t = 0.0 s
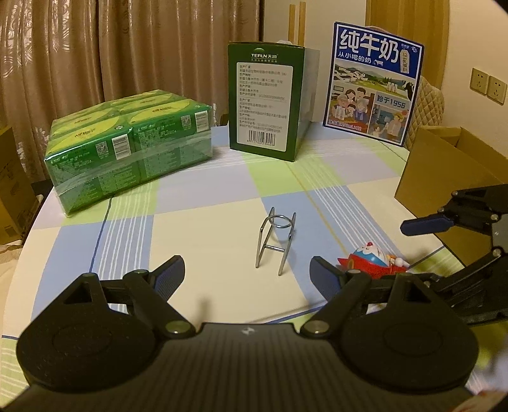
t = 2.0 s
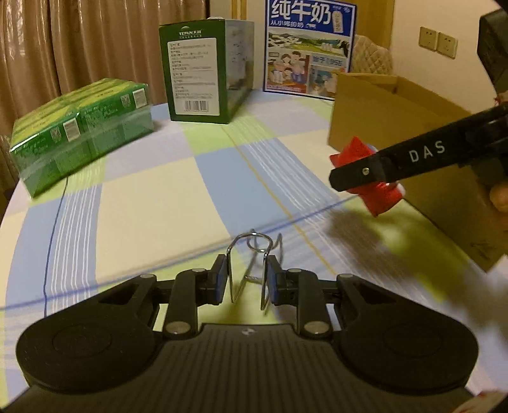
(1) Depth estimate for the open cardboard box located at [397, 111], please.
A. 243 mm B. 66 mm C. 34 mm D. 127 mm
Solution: A. 243 mm
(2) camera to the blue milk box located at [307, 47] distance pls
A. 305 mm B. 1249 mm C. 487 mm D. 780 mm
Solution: C. 487 mm
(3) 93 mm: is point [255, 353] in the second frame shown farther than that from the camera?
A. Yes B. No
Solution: B. No
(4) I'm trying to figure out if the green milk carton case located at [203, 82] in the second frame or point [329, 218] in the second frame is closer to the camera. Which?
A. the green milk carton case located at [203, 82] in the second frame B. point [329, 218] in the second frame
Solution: B. point [329, 218] in the second frame
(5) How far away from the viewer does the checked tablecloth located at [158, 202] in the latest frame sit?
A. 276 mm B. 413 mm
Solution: A. 276 mm
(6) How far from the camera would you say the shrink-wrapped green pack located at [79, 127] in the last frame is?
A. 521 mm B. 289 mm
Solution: B. 289 mm
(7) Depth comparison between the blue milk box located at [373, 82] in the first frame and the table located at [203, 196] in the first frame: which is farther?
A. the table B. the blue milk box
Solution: B. the blue milk box
